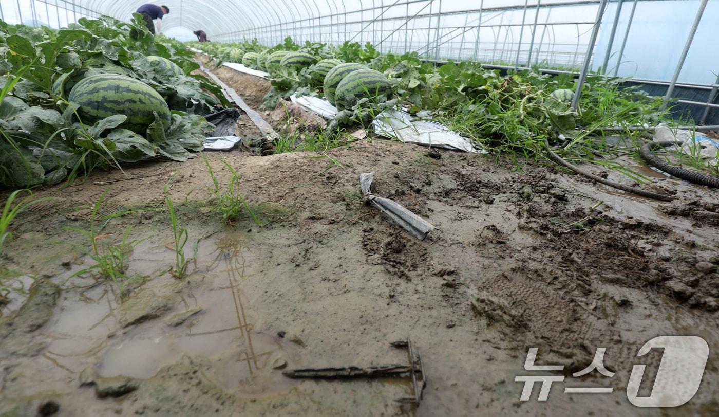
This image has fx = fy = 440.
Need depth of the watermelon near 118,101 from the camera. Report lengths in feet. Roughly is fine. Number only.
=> 4
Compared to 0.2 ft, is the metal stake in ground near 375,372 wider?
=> Yes.
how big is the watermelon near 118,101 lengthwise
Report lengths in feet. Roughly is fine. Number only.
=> 1
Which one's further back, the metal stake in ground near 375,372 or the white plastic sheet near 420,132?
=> white plastic sheet
